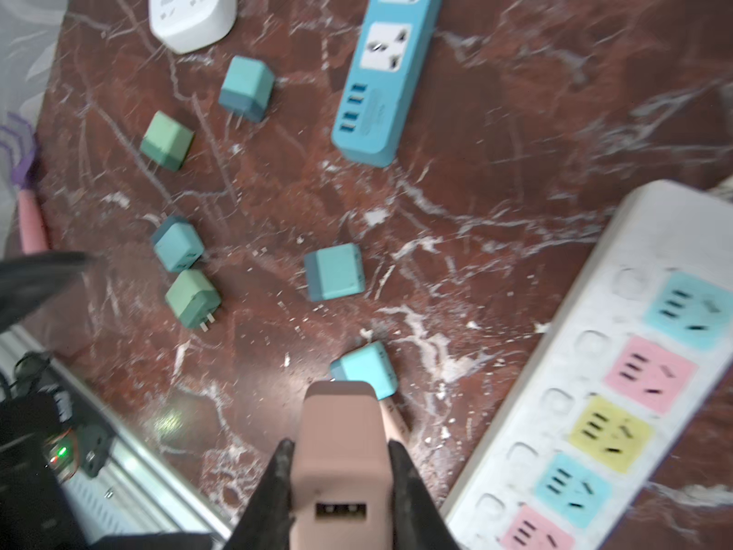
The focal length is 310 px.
* **depth of the point at (576, 64):** 0.248 m.
* **the point at (246, 207) camera range:** 0.321 m.
* **depth reading for the point at (378, 507):** 0.076 m.
* **distance camera to the point at (451, 323):** 0.266 m.
* **depth order the point at (557, 482) vs the point at (181, 318) - farther:** The point at (181, 318).
* **the point at (506, 235) depth:** 0.257 m.
* **Euclidean distance the point at (181, 318) to the point at (246, 207):** 0.129 m.
* **the point at (557, 482) / the point at (451, 323) distance:** 0.117 m.
